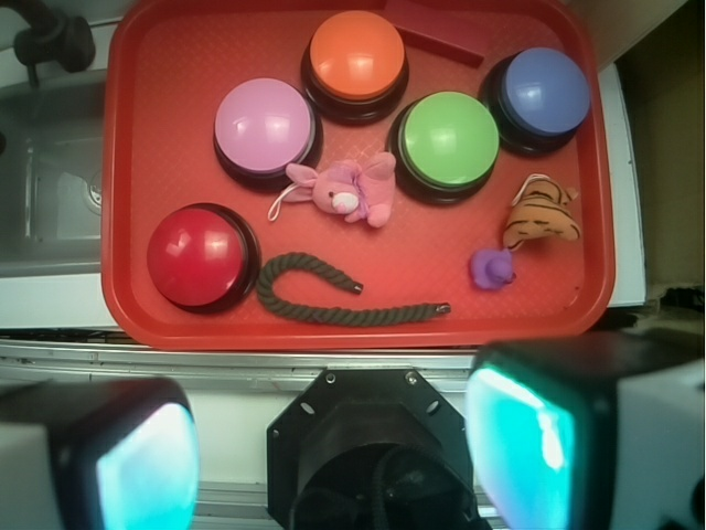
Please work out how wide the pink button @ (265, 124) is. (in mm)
Approximately 72 mm.
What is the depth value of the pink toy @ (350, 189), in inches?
Maybe 10.3 in.
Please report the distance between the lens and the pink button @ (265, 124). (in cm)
It's 25.7 cm away.
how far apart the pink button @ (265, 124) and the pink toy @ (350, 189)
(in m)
I'd say 0.076 m.
